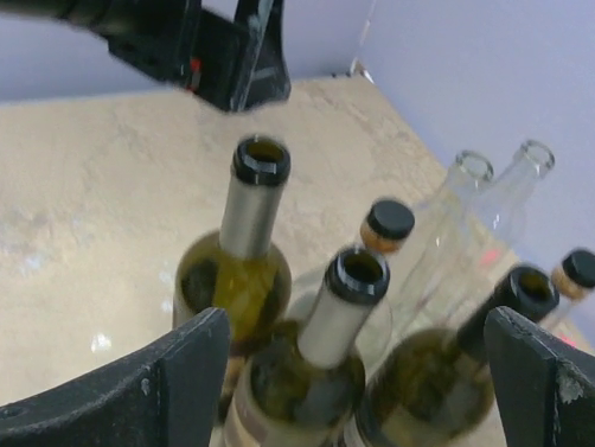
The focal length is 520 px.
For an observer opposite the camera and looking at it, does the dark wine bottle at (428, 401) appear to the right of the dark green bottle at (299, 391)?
No
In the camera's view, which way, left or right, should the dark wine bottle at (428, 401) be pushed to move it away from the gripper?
Right
